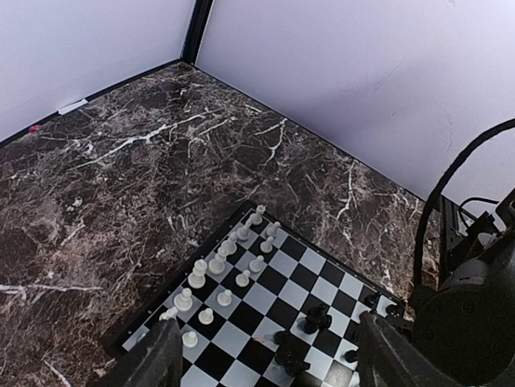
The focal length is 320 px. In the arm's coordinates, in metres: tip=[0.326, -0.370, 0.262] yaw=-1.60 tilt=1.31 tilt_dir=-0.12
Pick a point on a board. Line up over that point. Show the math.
Board: at (300, 277)
Where the gripper would land: below the image
Error right in the image: about 0.124 m
Error up in the image: about 0.171 m
Image right, in the arm's axes = (cos(yaw), sin(yaw)) = (cos(-1.60), sin(-1.60)) = (-0.029, -1.000)
Image up, in the arm's axes = (-sin(yaw), cos(yaw)) = (1.000, -0.029)
Move = error right * image right + error up * image up = 0.124 * (-0.029, -1.000) + 0.171 * (1.000, -0.029) = (0.167, -0.129) m
Target = tip + move = (0.326, -0.370) + (0.167, -0.129) = (0.493, -0.499) m
Distance to move = sqrt(0.167^2 + (-0.129)^2) = 0.211 m
Already lined up (within 0.02 m)? 0.211 >= 0.02, so no
